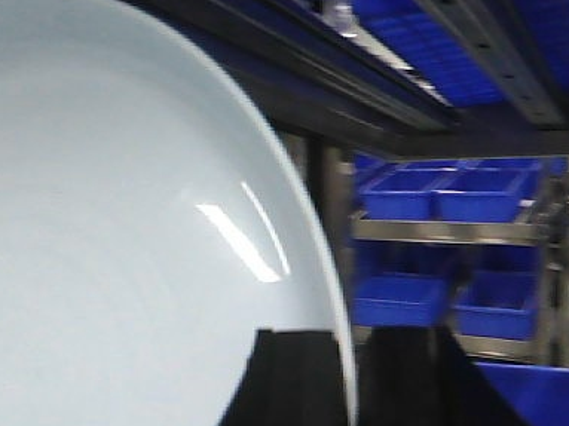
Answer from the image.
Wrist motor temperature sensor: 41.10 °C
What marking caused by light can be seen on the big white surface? A bright slanted streak of glare
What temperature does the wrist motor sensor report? 41.10 °C
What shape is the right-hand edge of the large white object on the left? Its right-hand edge is a smooth outward curve.
Farther one, the spot at column 251, row 202 or the spot at column 434, row 51? the spot at column 434, row 51
Work out how far the spot at column 434, row 51 is from the spot seen at column 66, row 291. (in cm) 60.9 centimetres
What distance is the spot at column 404, row 391 from the camera at? (in cm) 9.5 centimetres
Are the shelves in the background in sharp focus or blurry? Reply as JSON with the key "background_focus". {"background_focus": "blurry"}
Is the gap between the camera and the spot seen at column 66, row 291 smaller than 30 centimetres? Yes or no? yes
